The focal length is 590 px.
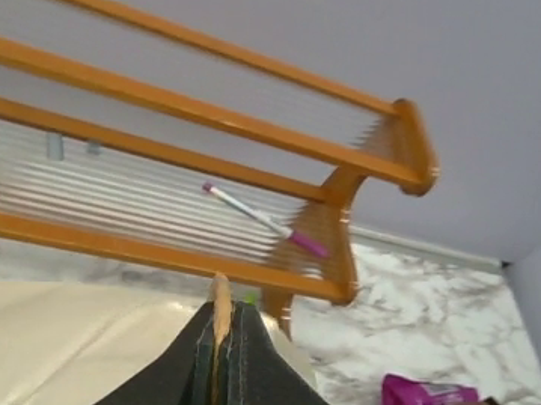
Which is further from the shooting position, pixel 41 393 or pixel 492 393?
pixel 492 393

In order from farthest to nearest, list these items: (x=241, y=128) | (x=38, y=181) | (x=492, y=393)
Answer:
(x=492, y=393) > (x=38, y=181) > (x=241, y=128)

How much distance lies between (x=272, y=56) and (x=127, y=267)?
0.937 feet

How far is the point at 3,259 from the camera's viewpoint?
0.605 m

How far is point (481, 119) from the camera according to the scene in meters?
0.769

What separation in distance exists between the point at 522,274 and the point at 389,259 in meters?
0.305

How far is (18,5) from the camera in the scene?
449 mm

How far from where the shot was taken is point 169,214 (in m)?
0.553

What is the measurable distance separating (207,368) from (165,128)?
56.6 cm

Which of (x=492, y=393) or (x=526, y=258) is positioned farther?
(x=526, y=258)

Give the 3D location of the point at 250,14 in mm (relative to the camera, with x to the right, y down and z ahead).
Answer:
(-20, -187, 603)

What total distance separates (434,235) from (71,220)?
65.0cm

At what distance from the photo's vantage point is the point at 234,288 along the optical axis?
71.4 cm

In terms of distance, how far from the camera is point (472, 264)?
39.73 inches

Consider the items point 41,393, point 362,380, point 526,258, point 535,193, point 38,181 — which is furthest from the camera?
point 526,258

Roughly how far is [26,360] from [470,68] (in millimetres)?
633

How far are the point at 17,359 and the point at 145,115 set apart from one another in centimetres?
46.4

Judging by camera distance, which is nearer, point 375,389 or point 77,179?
point 77,179

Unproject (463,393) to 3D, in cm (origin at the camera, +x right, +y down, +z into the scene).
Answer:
(23.7, 23.5, 71.6)

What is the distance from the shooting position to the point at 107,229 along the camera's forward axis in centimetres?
50.8

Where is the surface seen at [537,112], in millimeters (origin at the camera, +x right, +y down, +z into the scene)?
(341, -115, 772)

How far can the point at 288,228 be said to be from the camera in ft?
1.985

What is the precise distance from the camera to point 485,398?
2.704ft
